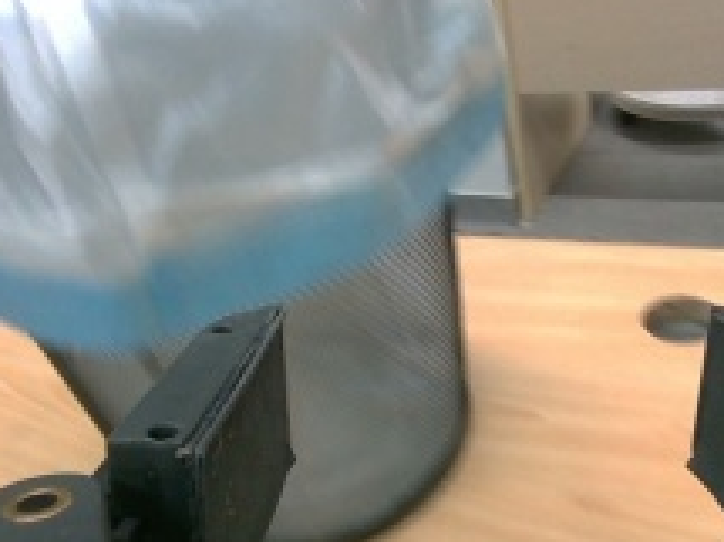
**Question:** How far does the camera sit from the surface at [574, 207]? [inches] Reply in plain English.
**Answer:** The surface at [574, 207] appears at a camera distance of 69.3 inches.

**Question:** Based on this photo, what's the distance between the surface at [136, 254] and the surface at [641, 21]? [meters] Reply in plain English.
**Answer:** The Euclidean distance from the surface at [136, 254] to the surface at [641, 21] measures 1.425 meters.

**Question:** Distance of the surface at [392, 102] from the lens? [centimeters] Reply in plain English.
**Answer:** Relative to the camera, the surface at [392, 102] sits at a depth of 23.5 centimeters.

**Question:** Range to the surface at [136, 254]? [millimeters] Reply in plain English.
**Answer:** The surface at [136, 254] lies at roughly 208 millimeters from the camera.

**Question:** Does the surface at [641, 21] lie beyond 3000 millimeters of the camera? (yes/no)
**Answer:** No.

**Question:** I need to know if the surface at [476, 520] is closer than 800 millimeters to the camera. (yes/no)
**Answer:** Yes.

